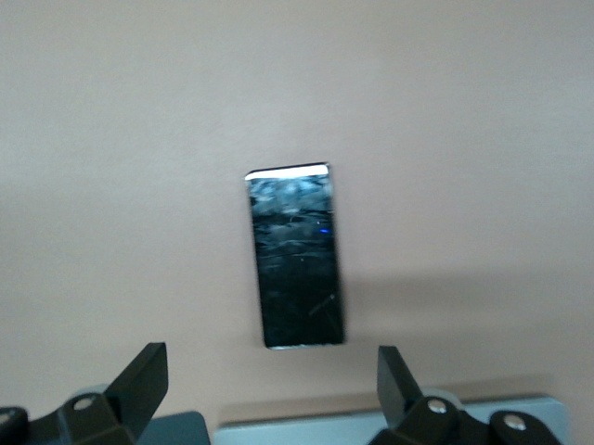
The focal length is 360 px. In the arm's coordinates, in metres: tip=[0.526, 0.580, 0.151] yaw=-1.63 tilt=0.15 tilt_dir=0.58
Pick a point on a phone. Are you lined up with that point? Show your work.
Phone: pixel (294, 260)
Going straight down, the gripper lands at: (300, 293)
Offset right in the picture ≈ -0.005 m
Offset up in the picture ≈ 0.029 m
Picture right, in the arm's axes = (cos(yaw), sin(yaw)) = (cos(-1.63), sin(-1.63)) = (-0.059, -0.998)
Picture up, in the arm's axes = (-sin(yaw), cos(yaw)) = (0.998, -0.059)
Move = offset right × picture right + offset up × picture up = -0.005 × (-0.059, -0.998) + 0.029 × (0.998, -0.059) = (0.029, 0.003) m
Target = tip + move = (0.526, 0.580) + (0.029, 0.003) = (0.555, 0.583) m
Distance to move = √(0.029² + 0.003²) = 0.029 m
Lined up (within 0.02 m)? 0.029 ≥ 0.02, so no
